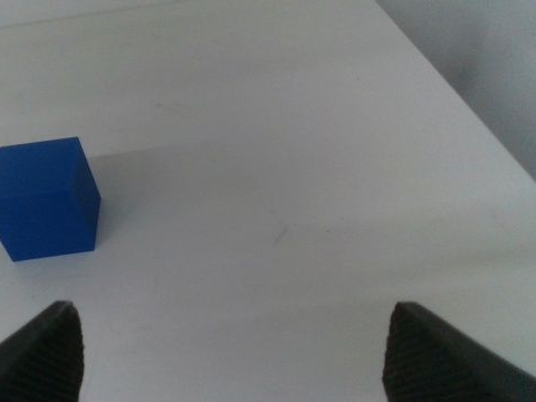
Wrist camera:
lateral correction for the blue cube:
4.0 inches left
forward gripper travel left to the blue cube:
6.3 inches
